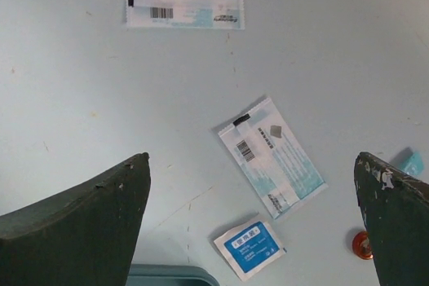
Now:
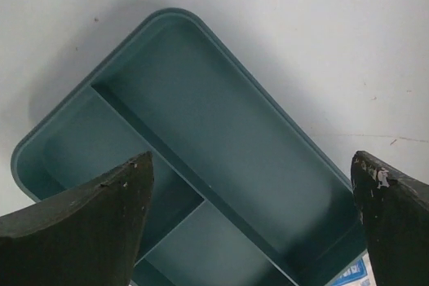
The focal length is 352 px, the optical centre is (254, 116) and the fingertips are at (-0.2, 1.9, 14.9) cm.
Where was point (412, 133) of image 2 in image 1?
[194, 191]
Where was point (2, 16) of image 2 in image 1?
out of view
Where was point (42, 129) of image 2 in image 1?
out of view
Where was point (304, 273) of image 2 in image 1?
out of view
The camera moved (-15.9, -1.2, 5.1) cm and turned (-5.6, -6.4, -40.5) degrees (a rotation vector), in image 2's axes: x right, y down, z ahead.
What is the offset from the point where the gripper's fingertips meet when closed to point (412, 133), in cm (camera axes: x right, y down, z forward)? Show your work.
Same point in image 1: (194, 191)
Lens distortion: small
Without the rotation = (194, 191) rotated by (5.6, 6.4, 40.5) degrees = (209, 115)
Shift in x = 209 - 412 = -203 px
Pixels from centre = 209 - 254 = -45 px
Depth = (focal length * move right - pixels from centre * move ahead) / shift = (352 * (-15.9) - (-45) * 5.1) / (-203) = (-5596.8 - (-229.5)) / (-203) = -5367.3 / (-203) = 26.4 cm
Right of the camera = (x - centre x) * depth / focal length = (412 - 254) * 26.4 / 352 = 11.8 cm
Down from the camera = (y - centre y) * depth / focal length = (133 - 116) * 26.4 / 352 = 1.3 cm
From the fingertips = (right, down, depth) - fingertips = (11.8, 1.3, 26.4) - (-0.2, 1.9, 14.9) = (12.0, -0.6, 11.5) cm
Would closing now pinch that exact spot? no
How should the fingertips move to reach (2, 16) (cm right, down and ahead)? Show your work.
Same point in image 1: out of view, so can't triangulate
Depth: about 22.8 cm
Right of the camera: about -16.6 cm
Down from the camera: about -6.6 cm
From the fingertips = (right, down, depth) - fingertips = (-16.6, -6.6, 22.8) - (-0.2, 1.9, 14.9) = (-16.4, -8.5, 7.9) cm
Would closing now pinch that exact spot? no
